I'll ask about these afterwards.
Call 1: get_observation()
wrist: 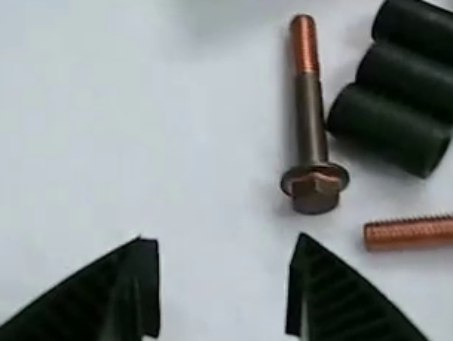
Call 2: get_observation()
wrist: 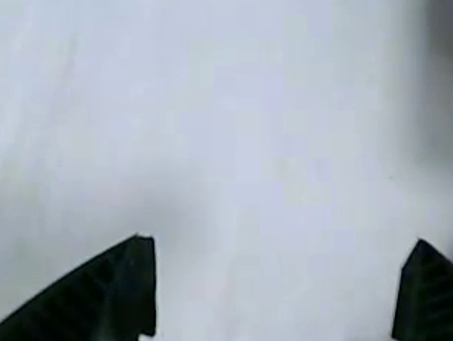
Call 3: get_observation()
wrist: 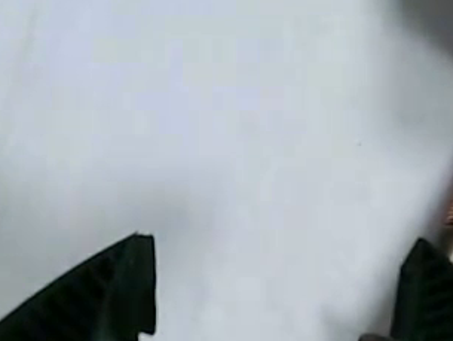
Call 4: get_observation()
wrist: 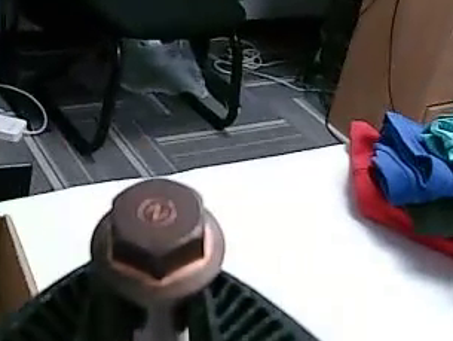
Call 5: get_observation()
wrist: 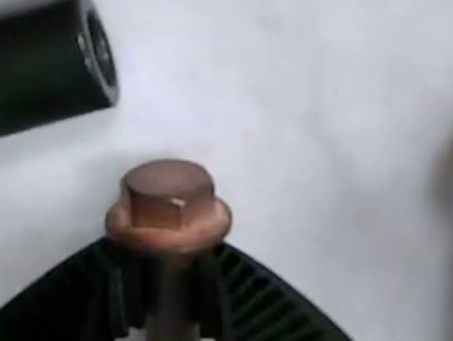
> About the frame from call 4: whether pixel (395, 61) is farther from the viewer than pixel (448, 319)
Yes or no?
yes
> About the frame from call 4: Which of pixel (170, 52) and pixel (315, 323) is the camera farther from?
The farther one is pixel (170, 52).
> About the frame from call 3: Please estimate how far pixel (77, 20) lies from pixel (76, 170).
Around 5.1 cm, point to point.
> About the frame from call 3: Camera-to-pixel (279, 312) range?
Approximately 18.3 cm.
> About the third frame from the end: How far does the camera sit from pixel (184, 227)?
18.9 cm, roughly.
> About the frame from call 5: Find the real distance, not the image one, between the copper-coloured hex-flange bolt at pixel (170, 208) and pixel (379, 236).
About 4.2 cm.
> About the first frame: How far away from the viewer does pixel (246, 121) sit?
23.2 cm from the camera.
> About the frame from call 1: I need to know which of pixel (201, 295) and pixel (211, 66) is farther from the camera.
Pixel (211, 66) is the more distant one.
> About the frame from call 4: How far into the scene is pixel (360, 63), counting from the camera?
Depth: 207.2 cm.
